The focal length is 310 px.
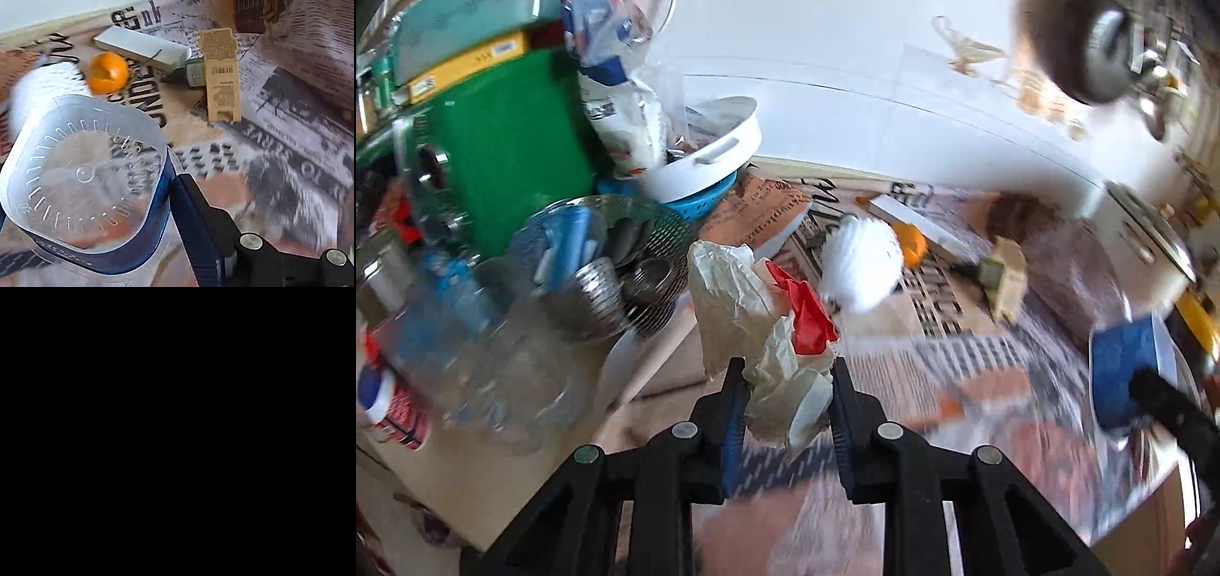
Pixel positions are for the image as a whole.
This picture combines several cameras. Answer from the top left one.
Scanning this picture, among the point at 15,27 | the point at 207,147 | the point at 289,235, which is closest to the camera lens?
the point at 289,235

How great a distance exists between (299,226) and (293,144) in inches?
3.73

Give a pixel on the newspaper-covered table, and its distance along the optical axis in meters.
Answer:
(322, 132), 0.332 meters

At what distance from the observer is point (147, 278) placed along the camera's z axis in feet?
0.825

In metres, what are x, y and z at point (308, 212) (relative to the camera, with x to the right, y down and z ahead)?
(0.131, 0.068, 0.277)

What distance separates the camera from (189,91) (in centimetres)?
39.1

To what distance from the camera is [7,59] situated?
1.486ft

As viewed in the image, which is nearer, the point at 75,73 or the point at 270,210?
the point at 270,210

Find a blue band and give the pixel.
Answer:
(91, 173)

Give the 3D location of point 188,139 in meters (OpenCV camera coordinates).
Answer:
(0.012, -0.005, 0.344)

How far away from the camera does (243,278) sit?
75 mm

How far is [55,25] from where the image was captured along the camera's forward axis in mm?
472

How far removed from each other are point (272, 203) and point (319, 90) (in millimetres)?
173

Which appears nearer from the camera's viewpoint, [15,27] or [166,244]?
[166,244]

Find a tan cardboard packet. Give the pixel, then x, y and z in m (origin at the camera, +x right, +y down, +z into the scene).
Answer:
(222, 72), at (0.053, -0.077, 0.343)

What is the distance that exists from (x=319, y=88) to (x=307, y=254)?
8.44 inches

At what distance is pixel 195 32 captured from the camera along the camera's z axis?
469mm

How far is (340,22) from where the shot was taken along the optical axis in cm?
34.1

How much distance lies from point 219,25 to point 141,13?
0.131m

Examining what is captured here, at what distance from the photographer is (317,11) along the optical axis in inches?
14.34

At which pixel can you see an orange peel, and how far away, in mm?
[108, 71], 378 mm

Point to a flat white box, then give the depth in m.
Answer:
(141, 48), 0.436 m
